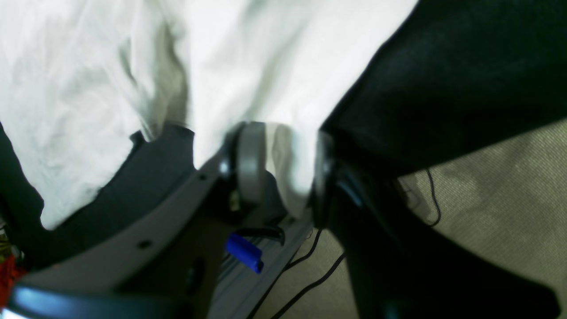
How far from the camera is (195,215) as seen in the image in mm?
65

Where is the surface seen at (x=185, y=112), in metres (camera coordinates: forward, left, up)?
(0.144, 0.059, 0.028)

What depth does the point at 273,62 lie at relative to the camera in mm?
103

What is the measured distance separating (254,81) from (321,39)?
0.033 meters

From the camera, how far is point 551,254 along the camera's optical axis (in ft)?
2.107

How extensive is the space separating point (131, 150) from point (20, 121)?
0.873ft

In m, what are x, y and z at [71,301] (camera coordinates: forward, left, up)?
(0.040, 0.036, -0.024)

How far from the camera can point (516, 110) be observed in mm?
82

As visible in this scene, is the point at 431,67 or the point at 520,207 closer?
the point at 431,67

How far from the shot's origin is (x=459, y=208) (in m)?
0.722

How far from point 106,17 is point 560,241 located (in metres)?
1.009

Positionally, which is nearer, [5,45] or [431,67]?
[431,67]

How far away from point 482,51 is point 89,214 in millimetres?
410

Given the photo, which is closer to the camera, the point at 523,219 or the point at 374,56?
the point at 374,56

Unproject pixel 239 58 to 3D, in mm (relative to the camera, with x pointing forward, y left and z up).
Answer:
(108, 20, 45)

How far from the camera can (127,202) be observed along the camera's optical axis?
9.35 inches

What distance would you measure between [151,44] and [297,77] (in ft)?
0.275

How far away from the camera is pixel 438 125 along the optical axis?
3.71 inches

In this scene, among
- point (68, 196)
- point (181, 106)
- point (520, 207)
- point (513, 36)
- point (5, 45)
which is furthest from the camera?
point (520, 207)

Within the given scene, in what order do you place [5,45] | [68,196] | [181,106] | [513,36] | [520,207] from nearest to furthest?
[513,36]
[181,106]
[5,45]
[68,196]
[520,207]

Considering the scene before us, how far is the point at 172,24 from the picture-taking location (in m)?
0.127

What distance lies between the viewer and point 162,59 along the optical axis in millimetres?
132
